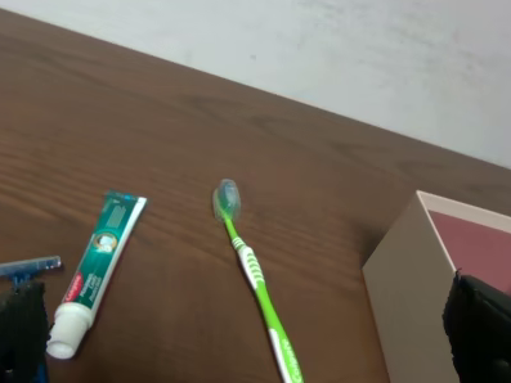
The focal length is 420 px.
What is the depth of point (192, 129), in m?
0.474
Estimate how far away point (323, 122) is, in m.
0.596
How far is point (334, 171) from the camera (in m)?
0.491
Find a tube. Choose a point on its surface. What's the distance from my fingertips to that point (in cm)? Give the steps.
Where the fingertips would meet: at (234, 300), depth: about 9.5 cm
Tube: at (122, 208), depth: about 32.5 cm
Forward = object depth - fingertip depth = 32.5 - 9.5 = 23.0 cm
Right of the fingertips: about -8.9 cm
Down from the fingertips: about 1.0 cm
Straight-line distance = sqrt(forward^2 + right^2 + down^2) = sqrt(23.0^2 + (-8.9)^2 + 1.0^2) = 24.7 cm
